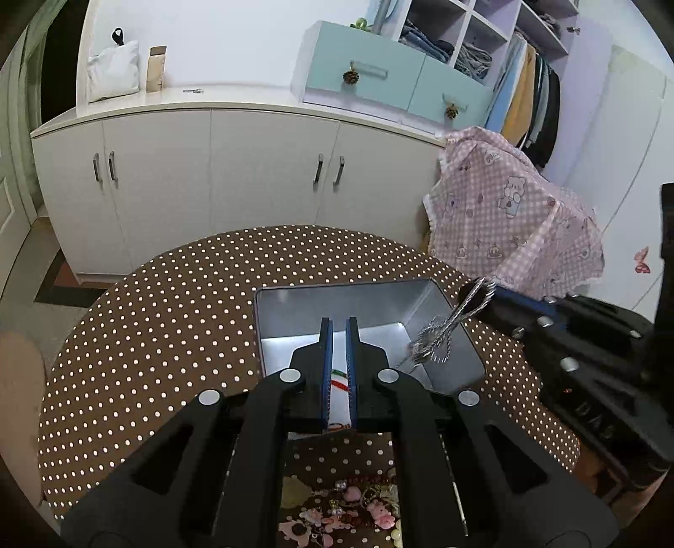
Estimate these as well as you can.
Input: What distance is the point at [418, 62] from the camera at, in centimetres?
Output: About 66 centimetres.
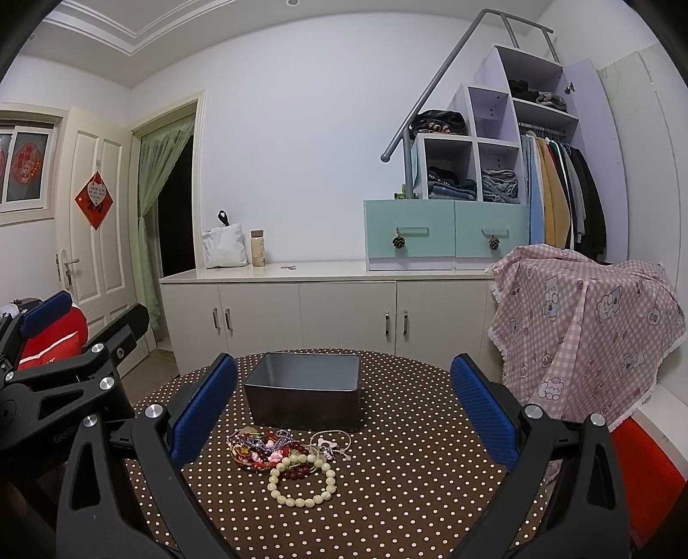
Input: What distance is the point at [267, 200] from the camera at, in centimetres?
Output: About 143 centimetres.
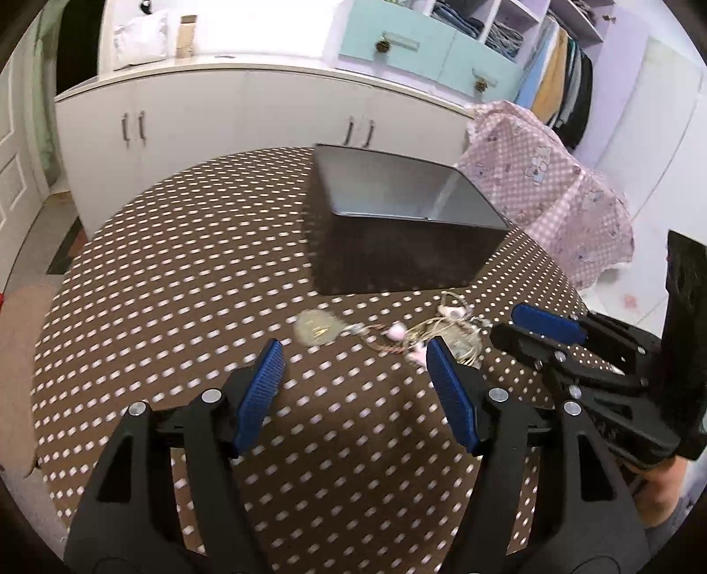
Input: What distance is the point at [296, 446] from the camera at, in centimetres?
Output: About 11 centimetres.
